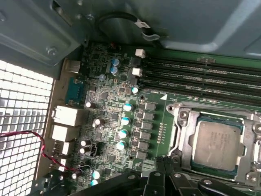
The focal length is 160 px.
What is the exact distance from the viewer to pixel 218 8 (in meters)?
0.11

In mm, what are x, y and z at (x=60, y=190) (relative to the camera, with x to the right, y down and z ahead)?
(-77, 99, 178)

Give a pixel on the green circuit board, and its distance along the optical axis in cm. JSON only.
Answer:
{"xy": [118, 102], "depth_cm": 18.1}

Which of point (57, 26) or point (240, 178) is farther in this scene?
point (240, 178)

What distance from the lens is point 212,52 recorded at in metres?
0.17

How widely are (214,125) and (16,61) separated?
0.18 metres

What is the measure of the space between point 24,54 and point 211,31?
0.15 m

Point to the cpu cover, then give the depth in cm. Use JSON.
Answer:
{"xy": [188, 118], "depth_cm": 16.2}

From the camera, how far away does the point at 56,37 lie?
0.388 ft

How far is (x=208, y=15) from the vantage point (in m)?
0.12

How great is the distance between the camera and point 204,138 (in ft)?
0.51

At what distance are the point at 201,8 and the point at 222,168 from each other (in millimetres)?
138

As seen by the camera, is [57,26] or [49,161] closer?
[57,26]

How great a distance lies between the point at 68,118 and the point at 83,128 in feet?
0.10

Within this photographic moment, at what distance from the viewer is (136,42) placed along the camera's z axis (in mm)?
176

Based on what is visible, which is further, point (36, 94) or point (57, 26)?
point (36, 94)

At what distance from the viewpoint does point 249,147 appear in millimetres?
148

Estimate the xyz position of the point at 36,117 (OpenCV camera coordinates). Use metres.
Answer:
(-0.083, 0.015, 0.143)

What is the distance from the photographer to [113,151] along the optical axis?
0.582ft
